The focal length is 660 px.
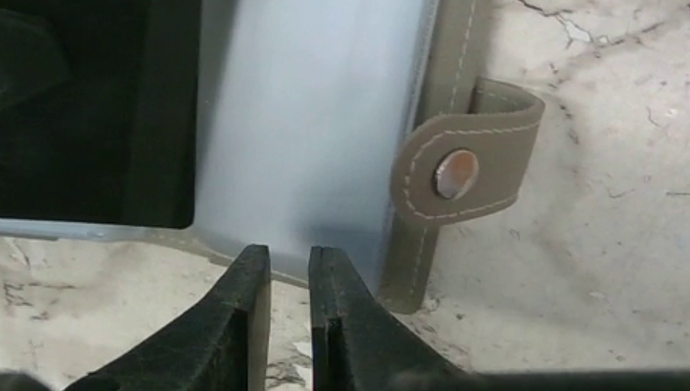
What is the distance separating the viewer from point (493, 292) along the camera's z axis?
6.57 inches

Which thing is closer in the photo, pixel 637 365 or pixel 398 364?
pixel 398 364

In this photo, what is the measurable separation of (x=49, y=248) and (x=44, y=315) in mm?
26

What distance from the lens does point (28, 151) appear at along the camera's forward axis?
14.7 cm

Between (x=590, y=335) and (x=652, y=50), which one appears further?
(x=590, y=335)

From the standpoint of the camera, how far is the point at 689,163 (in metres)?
0.143

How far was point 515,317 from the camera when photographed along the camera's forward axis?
16.8 cm

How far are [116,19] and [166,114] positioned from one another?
2.4 cm

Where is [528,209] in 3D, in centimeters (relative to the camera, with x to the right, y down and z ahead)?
(4.2, 0.3, 15.5)

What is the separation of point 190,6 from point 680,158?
0.362ft

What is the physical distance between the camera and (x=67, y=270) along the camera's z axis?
0.648ft

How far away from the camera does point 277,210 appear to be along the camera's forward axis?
16.2 centimetres

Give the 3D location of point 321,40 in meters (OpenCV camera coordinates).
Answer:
(-0.005, -0.034, 0.142)

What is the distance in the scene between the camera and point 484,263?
0.164m

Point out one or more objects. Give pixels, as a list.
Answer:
- clear pocket [327,52]

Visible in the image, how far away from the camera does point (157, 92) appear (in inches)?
5.85

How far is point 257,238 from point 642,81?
9.5 centimetres

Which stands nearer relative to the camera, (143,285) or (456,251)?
(456,251)
